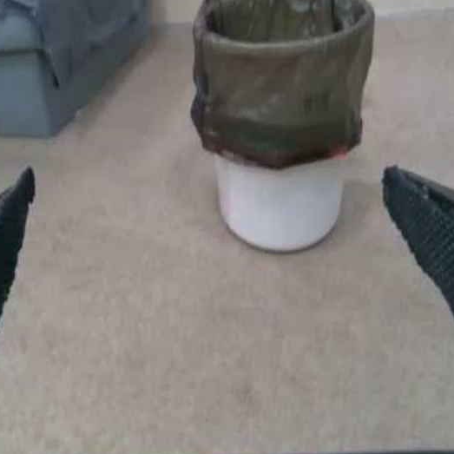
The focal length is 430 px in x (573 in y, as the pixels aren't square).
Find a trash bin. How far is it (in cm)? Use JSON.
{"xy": [282, 52], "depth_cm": 52.1}
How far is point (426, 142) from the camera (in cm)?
83.4
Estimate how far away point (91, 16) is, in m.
1.08
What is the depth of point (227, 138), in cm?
60.0
